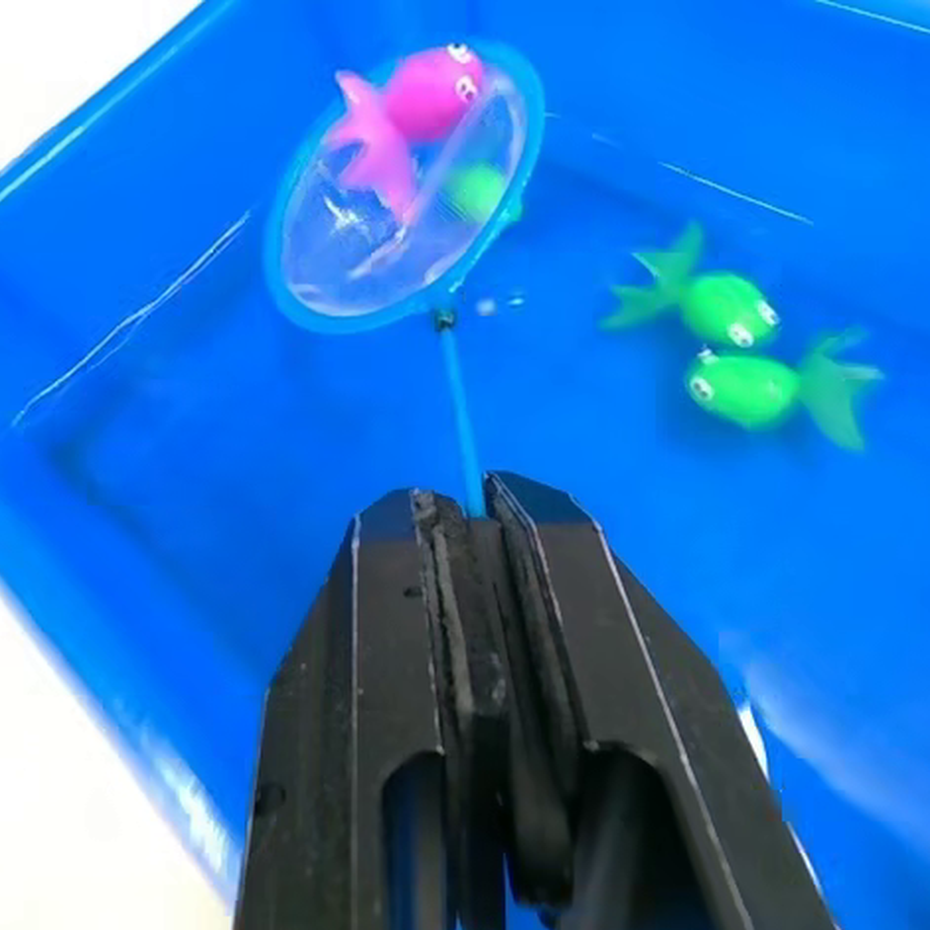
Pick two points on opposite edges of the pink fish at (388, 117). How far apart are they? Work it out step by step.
True span ≈ 3.7 cm
Edges: (352, 187), (422, 54)
Span in the image = sqrt((422 - 352)^2 + (187 - 54)^2) = 150 px
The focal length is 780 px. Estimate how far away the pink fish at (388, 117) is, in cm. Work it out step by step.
Distance = focal length * true span / span in the image = 780 * 3.7 / 150 = 19.2 cm
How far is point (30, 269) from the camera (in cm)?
20.2
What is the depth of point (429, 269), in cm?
16.4
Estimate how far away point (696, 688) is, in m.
0.060
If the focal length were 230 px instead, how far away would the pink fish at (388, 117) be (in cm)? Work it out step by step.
Distance = focal length * true span / span in the image = 230 * 3.7 / 150 = 5.7 cm
